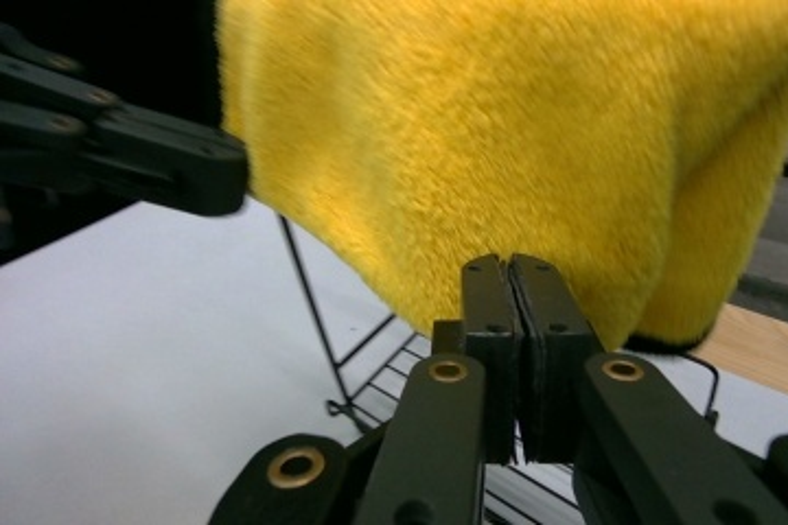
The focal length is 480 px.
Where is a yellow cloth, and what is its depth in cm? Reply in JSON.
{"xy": [559, 130], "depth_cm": 12.2}
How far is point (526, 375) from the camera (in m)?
0.08
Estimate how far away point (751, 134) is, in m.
0.12
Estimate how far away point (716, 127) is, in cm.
11.3
